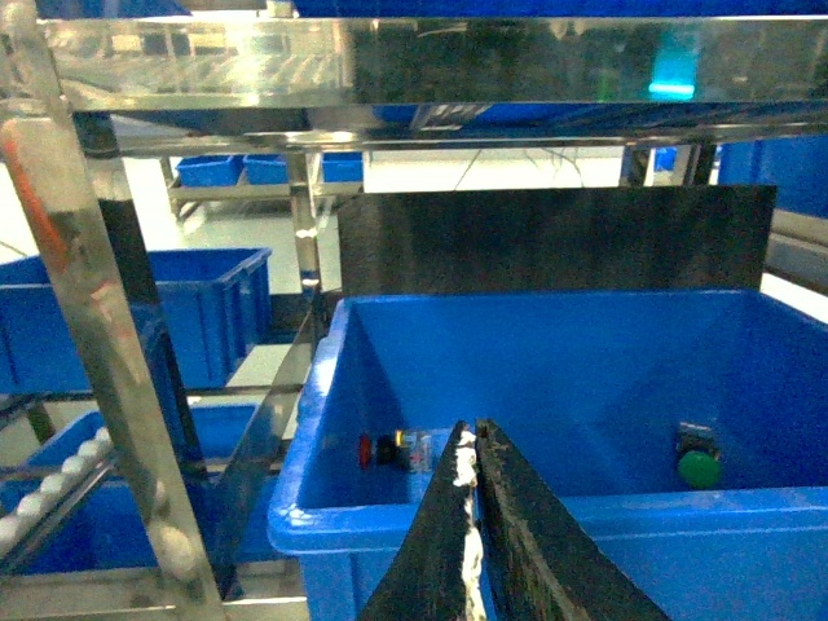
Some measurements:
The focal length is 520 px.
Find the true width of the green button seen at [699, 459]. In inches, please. 1.5 in
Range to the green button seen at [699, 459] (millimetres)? 509 mm
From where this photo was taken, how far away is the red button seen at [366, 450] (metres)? 0.538 m
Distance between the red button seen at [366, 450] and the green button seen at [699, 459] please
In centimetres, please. 33.2 cm
